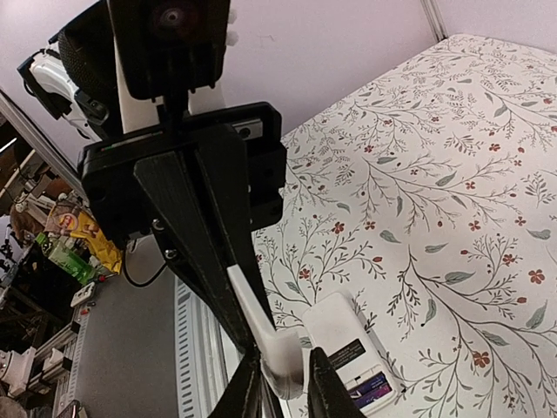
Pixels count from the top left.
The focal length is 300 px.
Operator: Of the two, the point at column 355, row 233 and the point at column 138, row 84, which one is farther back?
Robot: The point at column 355, row 233
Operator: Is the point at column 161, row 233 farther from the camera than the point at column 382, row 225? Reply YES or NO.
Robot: NO
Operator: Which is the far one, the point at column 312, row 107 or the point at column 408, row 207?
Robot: The point at column 312, row 107
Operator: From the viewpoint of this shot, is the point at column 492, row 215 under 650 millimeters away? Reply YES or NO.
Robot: YES
